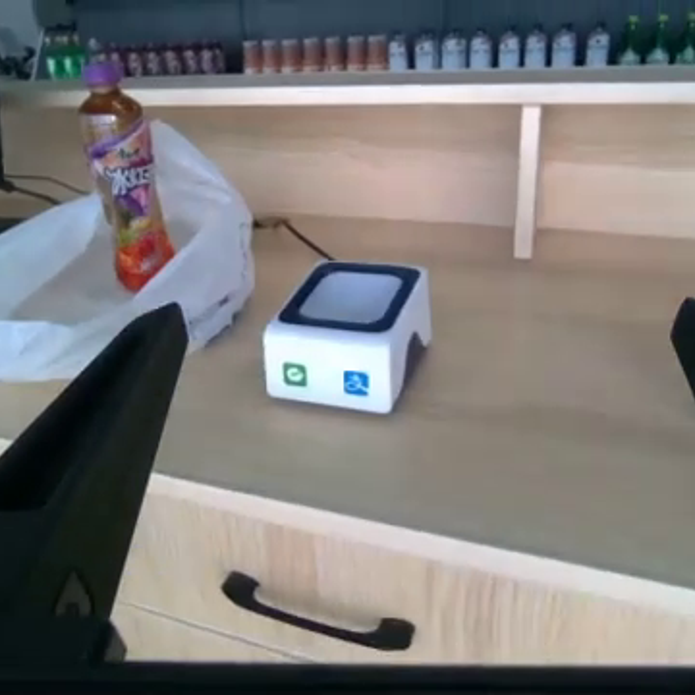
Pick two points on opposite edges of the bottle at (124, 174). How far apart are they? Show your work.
Actual size ≈ 5.2 cm
Edges: (95, 181), (152, 169)
Size in the image = √((152 − 95)² + (181 − 169)²) = 58 px
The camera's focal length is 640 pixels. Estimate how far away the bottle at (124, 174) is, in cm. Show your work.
Distance from the camera = focal length × actual size / size in the image = 640 × 5.2 / 58 = 57.4 cm
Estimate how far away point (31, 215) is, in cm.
91.5
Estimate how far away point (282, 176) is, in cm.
81.9
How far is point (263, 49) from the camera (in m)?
2.094
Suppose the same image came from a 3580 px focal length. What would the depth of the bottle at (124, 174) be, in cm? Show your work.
Distance from the camera = focal length × actual size / size in the image = 3580 × 5.2 / 58 = 321.0 cm
